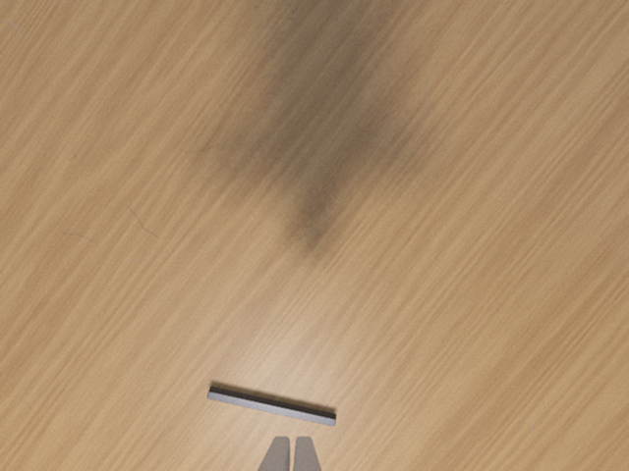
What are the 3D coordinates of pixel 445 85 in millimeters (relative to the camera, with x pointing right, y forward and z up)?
(74, 254, 85)

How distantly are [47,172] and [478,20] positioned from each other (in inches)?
10.11

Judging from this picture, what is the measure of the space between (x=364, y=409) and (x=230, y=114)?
0.19m

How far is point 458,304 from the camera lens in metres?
0.27

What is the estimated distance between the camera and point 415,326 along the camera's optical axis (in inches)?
10.59

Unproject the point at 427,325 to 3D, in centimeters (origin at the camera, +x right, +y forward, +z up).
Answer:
(6.8, 26.9, -5.4)

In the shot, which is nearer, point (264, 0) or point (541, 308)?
point (264, 0)

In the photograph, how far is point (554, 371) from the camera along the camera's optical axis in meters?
0.27

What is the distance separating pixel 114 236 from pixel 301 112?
12.9 cm

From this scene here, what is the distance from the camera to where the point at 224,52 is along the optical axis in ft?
0.82

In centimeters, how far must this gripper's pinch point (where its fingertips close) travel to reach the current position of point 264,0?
22.6

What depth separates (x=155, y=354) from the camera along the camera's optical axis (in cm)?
26.7

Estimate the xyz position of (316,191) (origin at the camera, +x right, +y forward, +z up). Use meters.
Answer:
(0.001, 0.259, 0.025)

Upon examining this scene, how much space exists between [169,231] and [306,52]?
0.419 feet

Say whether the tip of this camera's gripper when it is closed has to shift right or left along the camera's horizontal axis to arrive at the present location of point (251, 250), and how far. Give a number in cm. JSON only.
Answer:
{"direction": "left", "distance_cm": 2.9}

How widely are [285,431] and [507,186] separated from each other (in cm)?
19.8

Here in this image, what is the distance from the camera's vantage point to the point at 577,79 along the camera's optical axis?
0.837 ft

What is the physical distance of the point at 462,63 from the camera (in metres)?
0.25

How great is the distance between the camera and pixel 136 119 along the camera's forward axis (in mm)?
252

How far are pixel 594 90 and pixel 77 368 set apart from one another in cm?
34.2

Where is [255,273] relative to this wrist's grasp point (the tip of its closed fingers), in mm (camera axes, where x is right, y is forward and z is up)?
(-27, 95, 59)

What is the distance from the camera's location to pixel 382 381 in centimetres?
27.2
